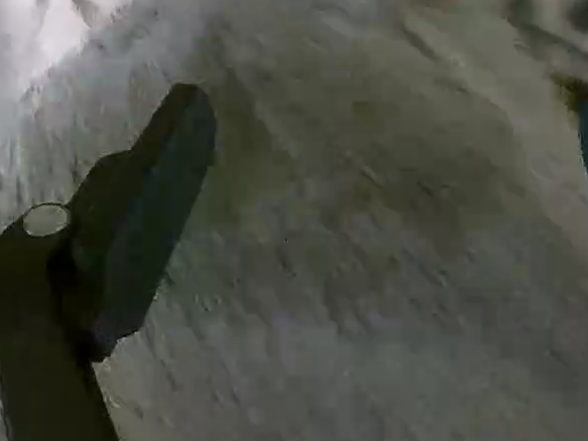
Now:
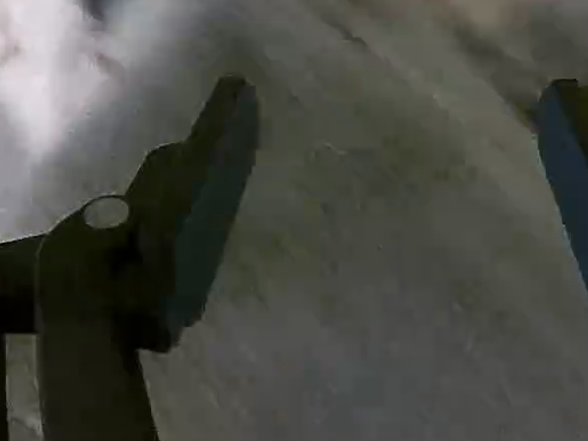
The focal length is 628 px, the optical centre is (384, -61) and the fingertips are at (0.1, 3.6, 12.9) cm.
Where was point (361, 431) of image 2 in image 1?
[358, 429]
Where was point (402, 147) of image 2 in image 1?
[423, 120]
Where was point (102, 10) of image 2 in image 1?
out of view
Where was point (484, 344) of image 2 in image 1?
[510, 348]
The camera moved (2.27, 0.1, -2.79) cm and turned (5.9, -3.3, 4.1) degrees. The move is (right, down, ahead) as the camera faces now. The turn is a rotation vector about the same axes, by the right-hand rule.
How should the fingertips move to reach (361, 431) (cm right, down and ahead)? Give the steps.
In image 1: (358, 429)
Lens distortion: too large to triangulate
Depth ≈ 19.9 cm
Right of the camera ≈ -0.9 cm
Down from the camera ≈ 20.2 cm
Offset = (right, down, depth) - fingertips = (-0.9, 20.2, 19.9) - (0.1, 3.6, 12.9) = (-1.0, 16.6, 7.0) cm
Would the fingertips close on that exact spot? no
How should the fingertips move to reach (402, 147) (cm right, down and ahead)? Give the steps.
In image 1: (423, 120)
Lens distortion: small
Corrected for the turn = (423, 120) rotated by (-5.9, 3.3, -4.1) degrees = (477, 189)
Disparity in x = 477 - 402 = 75 px
Pixels from centre = 477 - 384 = 93 px
Depth = (focal length × move right - pixels from centre × move ahead) / disparity = (628 × 2.27 - 93 × (-2.79)) / 75 = (1425.56 - (-259.47)) / 75 = 1685.03 / 75 = 22.5 cm
Right of the camera ≈ 0.7 cm
Down from the camera ≈ 7.8 cm
Offset = (right, down, depth) - fingertips = (0.7, 7.8, 22.5) - (0.1, 3.6, 12.9) = (0.6, 4.2, 9.6) cm
Would the fingertips close on that exact spot? no
